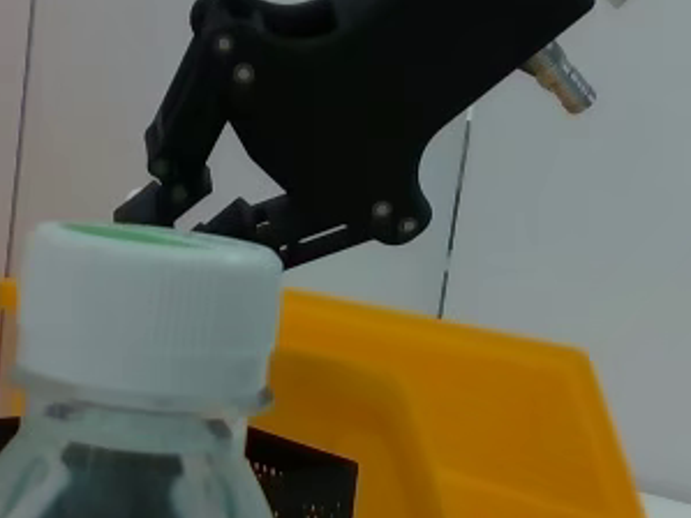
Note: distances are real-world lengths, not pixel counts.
measured distance point (431, 465) to point (190, 419) = 0.273 meters
measured distance the bin located at (504, 507) to point (470, 306) = 0.368 meters
measured distance point (634, 454) to point (125, 195) = 0.386 meters
measured distance point (597, 248) to point (220, 190) = 0.280 meters
the bin located at (504, 507) depth value = 0.545 meters
